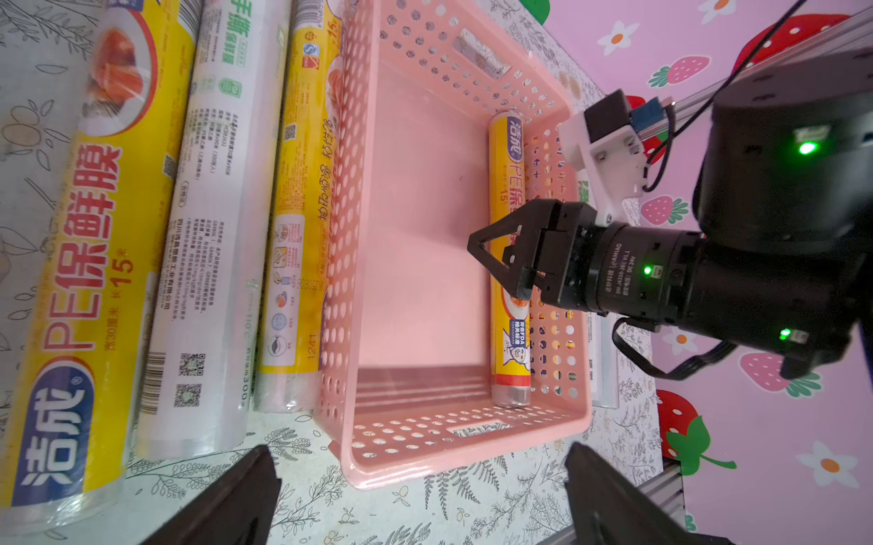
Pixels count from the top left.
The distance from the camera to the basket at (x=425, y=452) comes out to 18.5 centimeters.
